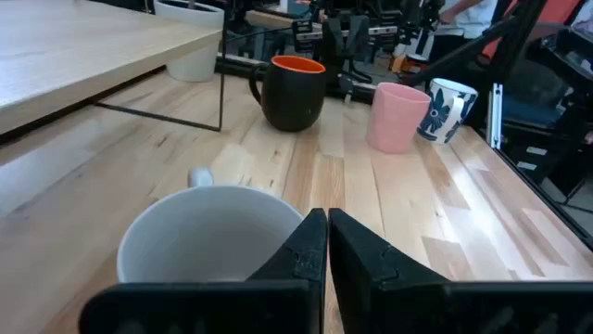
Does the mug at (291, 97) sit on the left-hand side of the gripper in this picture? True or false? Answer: true
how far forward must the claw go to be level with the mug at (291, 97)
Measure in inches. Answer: 15.9
